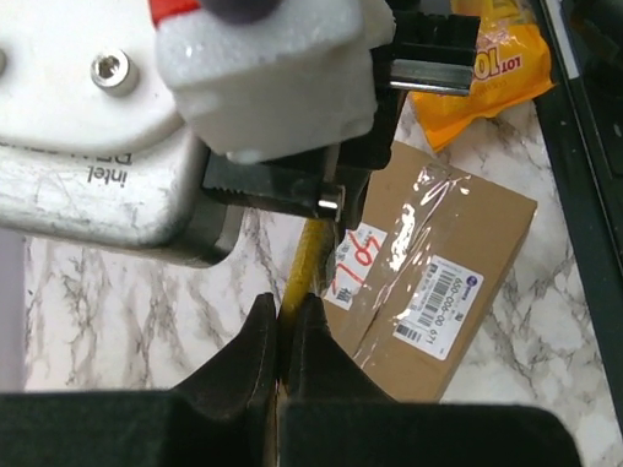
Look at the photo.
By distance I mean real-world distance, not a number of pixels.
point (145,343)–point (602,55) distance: 22.2 inches
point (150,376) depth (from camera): 23.1 inches
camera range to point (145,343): 23.6 inches
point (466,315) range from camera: 15.0 inches
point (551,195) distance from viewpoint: 18.4 inches
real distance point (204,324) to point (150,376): 3.9 inches
